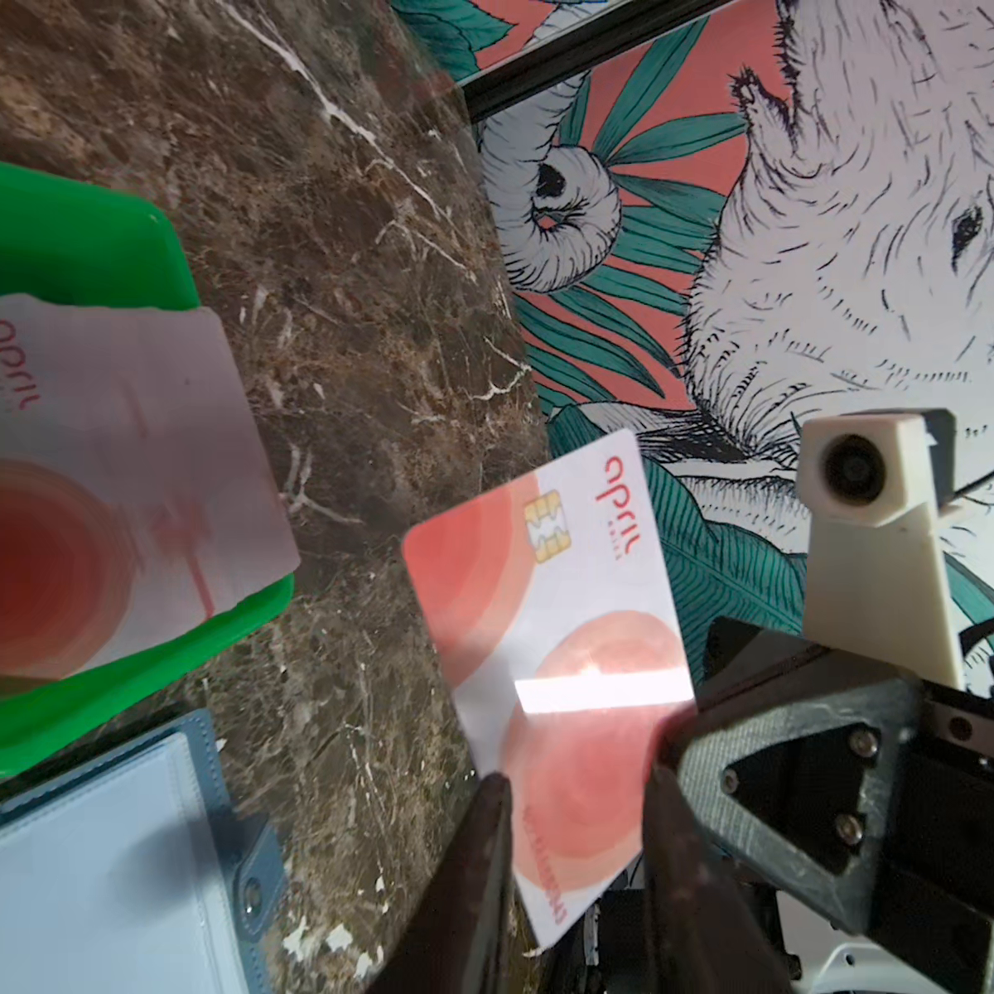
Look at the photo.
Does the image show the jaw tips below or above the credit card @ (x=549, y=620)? below
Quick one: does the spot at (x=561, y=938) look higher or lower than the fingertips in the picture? lower
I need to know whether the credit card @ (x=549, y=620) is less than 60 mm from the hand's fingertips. yep
